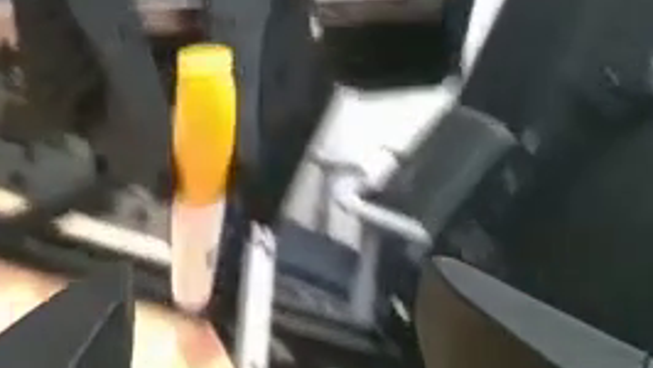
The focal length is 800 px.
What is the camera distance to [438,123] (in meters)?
2.550

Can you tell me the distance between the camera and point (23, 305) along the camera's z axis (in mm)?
628

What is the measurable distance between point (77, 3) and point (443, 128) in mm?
2352

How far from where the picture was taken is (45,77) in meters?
0.183

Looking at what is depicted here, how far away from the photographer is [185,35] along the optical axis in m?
0.198

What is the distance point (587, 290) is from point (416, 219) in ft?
1.762

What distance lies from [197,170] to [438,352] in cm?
7.8

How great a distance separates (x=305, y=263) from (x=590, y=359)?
2.234 meters

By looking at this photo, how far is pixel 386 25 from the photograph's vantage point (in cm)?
24.6

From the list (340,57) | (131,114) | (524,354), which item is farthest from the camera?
(340,57)

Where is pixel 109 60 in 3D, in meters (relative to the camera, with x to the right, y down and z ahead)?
(-0.050, -0.028, 0.175)

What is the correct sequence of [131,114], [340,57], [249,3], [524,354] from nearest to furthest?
[524,354]
[131,114]
[249,3]
[340,57]

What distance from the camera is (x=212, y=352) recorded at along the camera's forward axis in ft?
2.373

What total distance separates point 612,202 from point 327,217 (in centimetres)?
84.8

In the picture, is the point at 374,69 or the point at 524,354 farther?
the point at 374,69

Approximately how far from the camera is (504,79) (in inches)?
114.80

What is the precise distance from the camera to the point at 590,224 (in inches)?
95.86

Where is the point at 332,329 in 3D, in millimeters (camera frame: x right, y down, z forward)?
(3, 157, 873)

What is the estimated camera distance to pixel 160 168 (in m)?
0.166

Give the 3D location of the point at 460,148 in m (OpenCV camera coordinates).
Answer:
(0.370, -0.103, 2.345)

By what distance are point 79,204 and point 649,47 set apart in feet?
6.987

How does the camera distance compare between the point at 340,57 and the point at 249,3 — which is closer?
the point at 249,3
